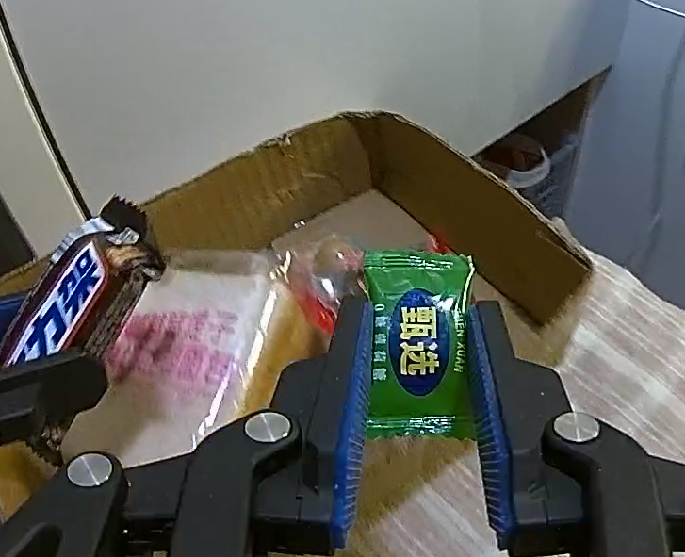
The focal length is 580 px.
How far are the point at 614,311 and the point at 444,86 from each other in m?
0.27

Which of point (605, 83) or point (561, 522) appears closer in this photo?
point (561, 522)

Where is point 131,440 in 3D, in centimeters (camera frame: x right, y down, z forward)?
(-7.9, 6.2, 20.1)

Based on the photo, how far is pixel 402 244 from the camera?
1.071ft

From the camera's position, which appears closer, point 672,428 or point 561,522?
point 561,522

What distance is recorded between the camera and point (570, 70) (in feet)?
1.95

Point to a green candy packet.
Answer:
(416, 343)

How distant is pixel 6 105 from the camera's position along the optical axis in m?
0.25

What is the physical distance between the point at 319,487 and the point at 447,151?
236 millimetres

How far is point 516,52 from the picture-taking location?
510mm

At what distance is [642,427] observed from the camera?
0.797 ft

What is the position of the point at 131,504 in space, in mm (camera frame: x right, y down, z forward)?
(-30, 33, 75)

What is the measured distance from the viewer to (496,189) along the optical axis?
26.8cm

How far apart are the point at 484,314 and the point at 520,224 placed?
16.2cm

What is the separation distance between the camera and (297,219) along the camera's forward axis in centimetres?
33.8

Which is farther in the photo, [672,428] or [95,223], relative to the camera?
[672,428]

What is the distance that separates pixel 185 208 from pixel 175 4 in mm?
113

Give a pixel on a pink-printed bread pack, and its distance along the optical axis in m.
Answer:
(193, 338), 0.219 m

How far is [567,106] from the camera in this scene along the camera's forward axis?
0.72 m

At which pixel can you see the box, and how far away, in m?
[476, 188], 0.280 m
